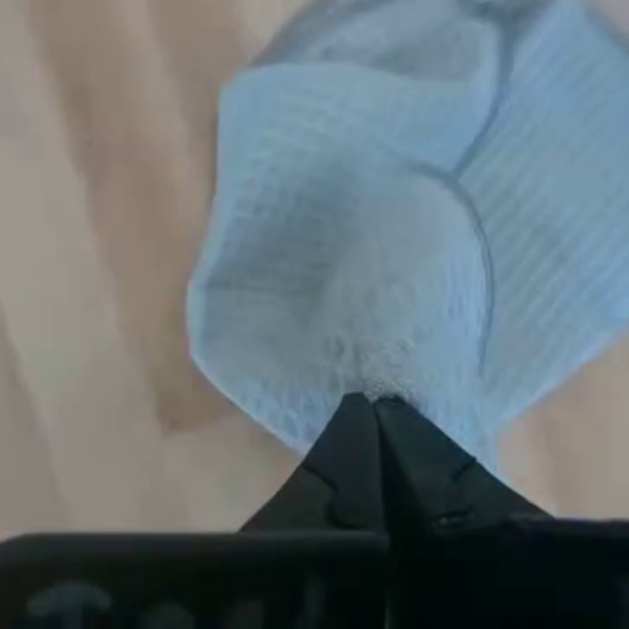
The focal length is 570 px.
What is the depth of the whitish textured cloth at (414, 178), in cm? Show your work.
Physical size ≈ 19.2 cm
Edge pixels: (279, 35), (584, 360)
Size in the image = √((584 − 279)² + (360 − 35)²) = 446 px
Depth = focal length × physical size / size in the image = 570 × 19.2 / 446 = 24.5 cm
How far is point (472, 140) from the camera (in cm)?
24.1
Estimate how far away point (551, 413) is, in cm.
25.8
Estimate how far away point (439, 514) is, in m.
0.063
